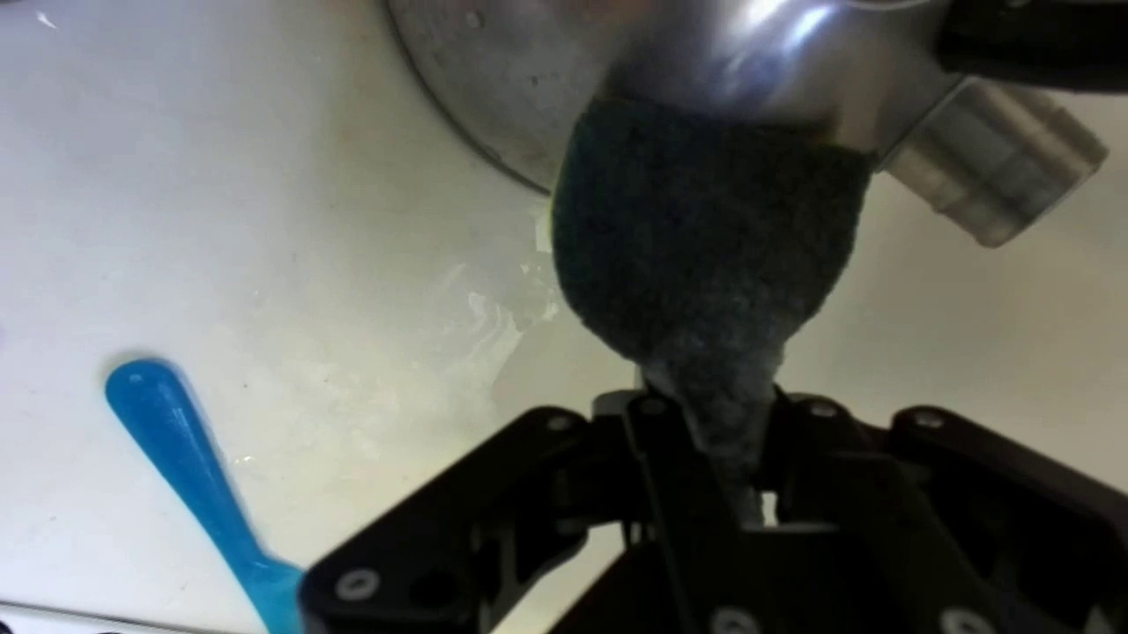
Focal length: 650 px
**Question:** Does a 10cm opening suffice to grasp the dark sponge across its width?
**Answer:** yes

